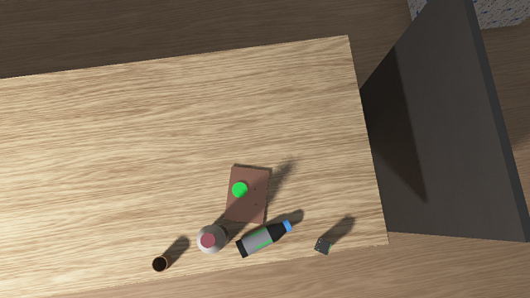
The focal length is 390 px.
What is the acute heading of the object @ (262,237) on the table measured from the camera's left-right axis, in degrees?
26
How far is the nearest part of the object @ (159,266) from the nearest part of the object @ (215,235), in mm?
88
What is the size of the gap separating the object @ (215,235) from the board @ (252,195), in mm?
14
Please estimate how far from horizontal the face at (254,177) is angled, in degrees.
0
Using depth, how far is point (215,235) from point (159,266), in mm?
222
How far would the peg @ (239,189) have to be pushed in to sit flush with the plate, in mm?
7
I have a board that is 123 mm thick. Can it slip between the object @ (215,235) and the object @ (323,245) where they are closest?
Yep.
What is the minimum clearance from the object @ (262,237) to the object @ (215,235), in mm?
17
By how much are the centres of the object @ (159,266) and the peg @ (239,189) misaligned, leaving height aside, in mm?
248
